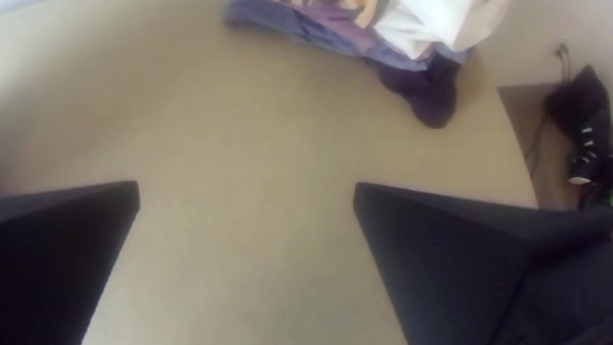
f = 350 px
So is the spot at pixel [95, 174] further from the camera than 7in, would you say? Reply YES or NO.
YES
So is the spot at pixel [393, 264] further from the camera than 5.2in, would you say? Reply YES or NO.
NO
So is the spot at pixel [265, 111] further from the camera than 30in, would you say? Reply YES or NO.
NO
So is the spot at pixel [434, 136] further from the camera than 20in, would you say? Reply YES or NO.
NO
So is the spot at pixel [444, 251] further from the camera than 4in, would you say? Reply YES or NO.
NO
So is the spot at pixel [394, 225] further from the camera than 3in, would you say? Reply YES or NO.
YES
